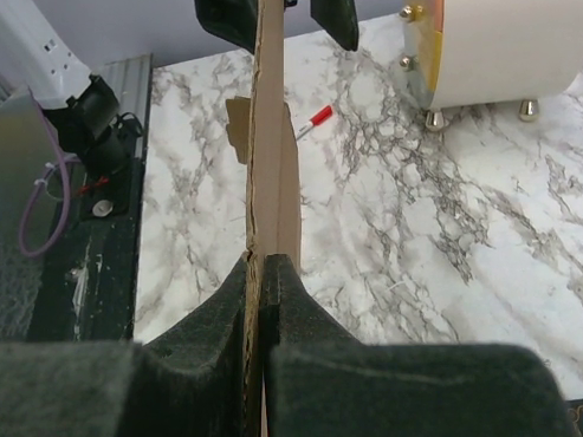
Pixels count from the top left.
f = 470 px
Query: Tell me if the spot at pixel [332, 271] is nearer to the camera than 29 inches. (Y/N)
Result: Y
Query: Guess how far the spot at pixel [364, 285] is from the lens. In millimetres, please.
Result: 524 millimetres
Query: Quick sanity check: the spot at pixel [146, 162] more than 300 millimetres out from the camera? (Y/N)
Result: Y
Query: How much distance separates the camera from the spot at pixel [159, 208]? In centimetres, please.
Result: 64.2 centimetres
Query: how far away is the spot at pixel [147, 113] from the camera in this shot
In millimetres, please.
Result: 776 millimetres
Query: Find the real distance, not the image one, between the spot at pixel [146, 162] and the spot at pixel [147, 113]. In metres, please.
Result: 0.119 metres
